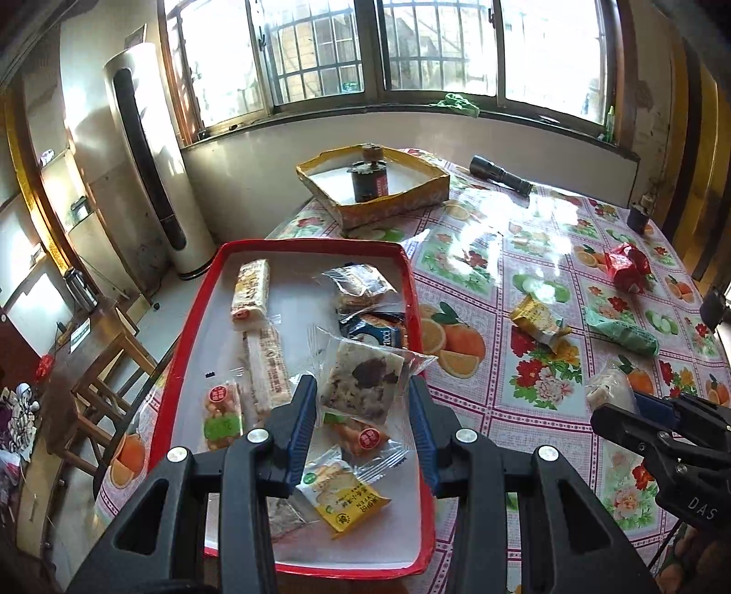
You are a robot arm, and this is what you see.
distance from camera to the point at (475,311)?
11.5 inches.
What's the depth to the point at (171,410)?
7.3 inches.
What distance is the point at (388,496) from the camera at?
6.6 inches.
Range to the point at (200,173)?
62.3 inches.
